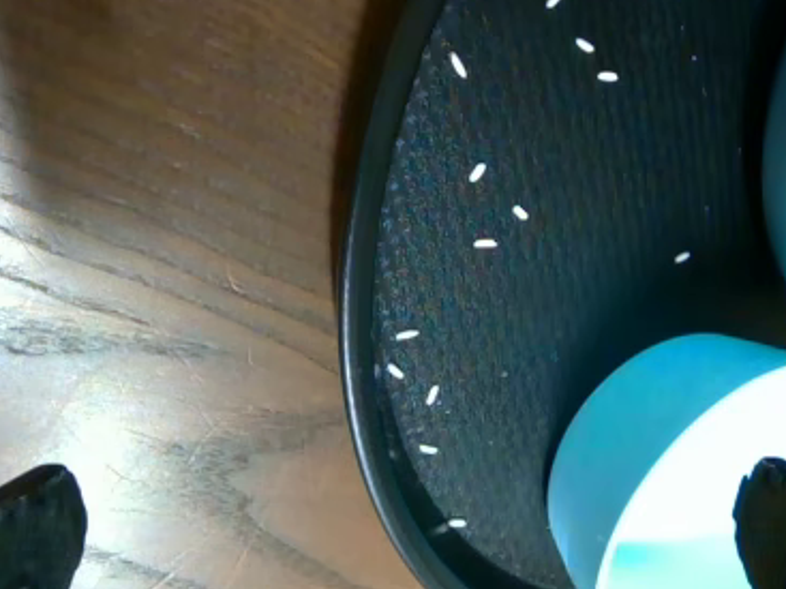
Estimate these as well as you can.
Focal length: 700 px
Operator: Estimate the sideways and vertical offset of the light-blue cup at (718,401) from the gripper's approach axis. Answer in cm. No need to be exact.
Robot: 9 cm right, 5 cm down
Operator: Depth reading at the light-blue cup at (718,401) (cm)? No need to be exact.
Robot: 20 cm
